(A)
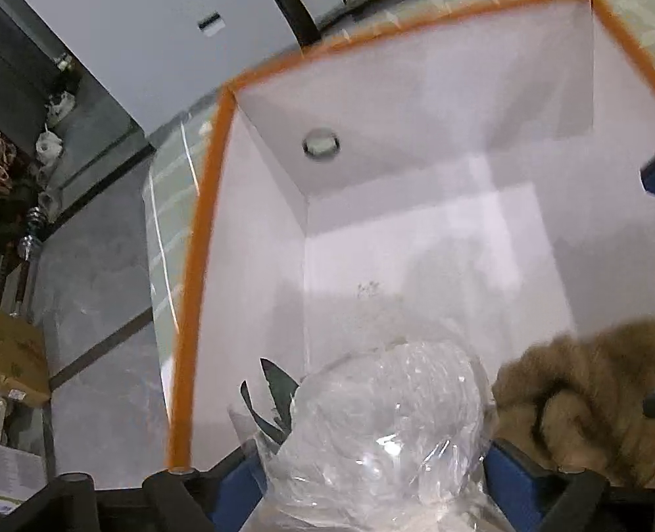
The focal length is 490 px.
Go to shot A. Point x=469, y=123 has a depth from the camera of 0.3 m.
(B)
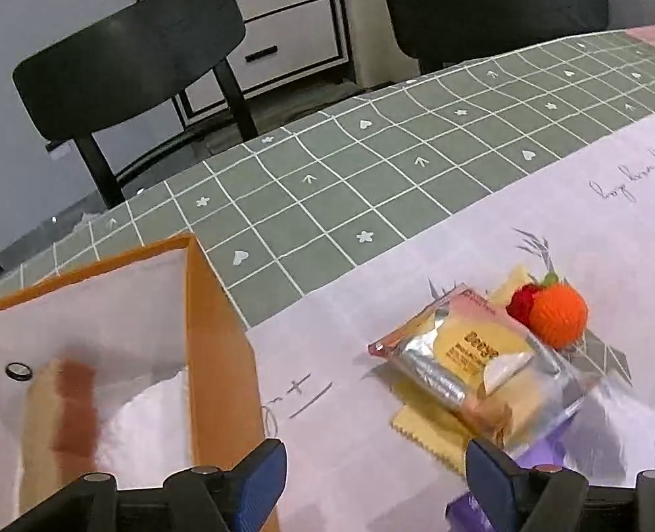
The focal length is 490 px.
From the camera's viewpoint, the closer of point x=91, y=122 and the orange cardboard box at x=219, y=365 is the orange cardboard box at x=219, y=365.
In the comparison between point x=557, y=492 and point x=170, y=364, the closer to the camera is point x=557, y=492.
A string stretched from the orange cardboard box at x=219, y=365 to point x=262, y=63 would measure 1.9 m.
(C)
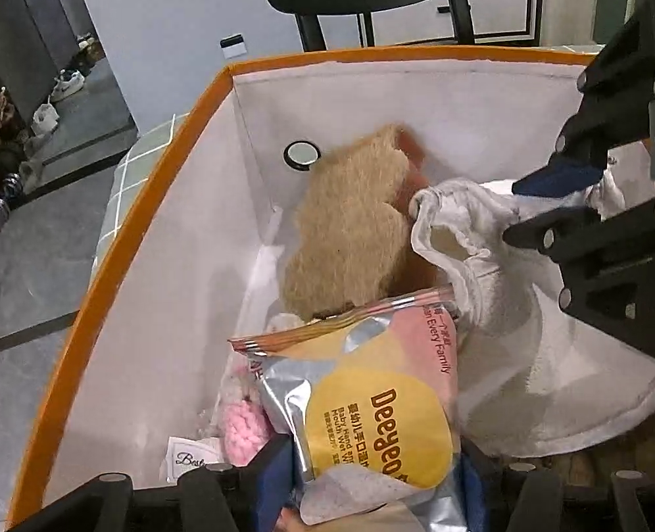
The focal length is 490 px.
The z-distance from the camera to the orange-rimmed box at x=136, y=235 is 0.2 m.
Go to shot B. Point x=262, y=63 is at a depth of 1.9 m.
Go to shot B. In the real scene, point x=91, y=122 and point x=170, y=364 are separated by 0.6 m, point to point.
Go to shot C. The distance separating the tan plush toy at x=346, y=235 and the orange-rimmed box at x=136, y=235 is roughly 0.1 m.
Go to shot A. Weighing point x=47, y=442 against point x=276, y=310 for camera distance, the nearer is point x=276, y=310.
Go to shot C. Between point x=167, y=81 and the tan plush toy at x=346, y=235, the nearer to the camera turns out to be the tan plush toy at x=346, y=235.
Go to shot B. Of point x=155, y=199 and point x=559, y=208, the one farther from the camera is point x=155, y=199.
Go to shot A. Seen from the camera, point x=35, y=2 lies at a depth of 1.3 m.
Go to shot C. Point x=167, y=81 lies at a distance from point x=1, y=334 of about 1.1 m.
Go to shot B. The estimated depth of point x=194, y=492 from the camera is 0.1 m.
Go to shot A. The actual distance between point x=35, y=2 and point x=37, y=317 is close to 1.2 m.
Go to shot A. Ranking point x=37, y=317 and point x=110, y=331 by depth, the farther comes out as point x=37, y=317.
